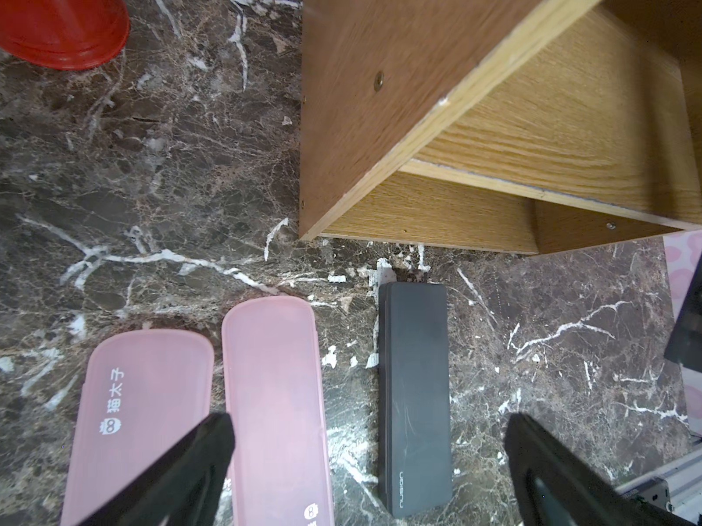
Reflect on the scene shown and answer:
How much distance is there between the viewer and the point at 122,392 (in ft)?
0.668

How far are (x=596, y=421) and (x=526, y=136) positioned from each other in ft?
1.503

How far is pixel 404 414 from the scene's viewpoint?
271mm

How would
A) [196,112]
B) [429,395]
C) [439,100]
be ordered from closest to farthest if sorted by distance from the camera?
[439,100], [196,112], [429,395]

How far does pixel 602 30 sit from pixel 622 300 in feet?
1.440

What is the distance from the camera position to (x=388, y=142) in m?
0.120

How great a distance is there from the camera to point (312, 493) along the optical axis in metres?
0.239

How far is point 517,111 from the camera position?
0.155m

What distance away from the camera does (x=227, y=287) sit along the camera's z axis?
0.253 metres

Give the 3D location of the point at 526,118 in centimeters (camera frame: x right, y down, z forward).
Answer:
(9.7, -7.5, 15.7)

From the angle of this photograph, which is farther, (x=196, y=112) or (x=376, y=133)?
(x=196, y=112)

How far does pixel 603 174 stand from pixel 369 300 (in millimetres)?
207

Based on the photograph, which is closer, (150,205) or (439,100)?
(439,100)

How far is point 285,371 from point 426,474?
0.163m

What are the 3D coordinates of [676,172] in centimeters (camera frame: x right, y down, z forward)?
(26.4, -6.9, 22.2)

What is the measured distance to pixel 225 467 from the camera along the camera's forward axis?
0.094 meters

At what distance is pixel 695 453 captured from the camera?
504 mm

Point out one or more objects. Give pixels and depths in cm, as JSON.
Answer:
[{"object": "pink cases", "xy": [275, 386], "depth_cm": 23.9}]
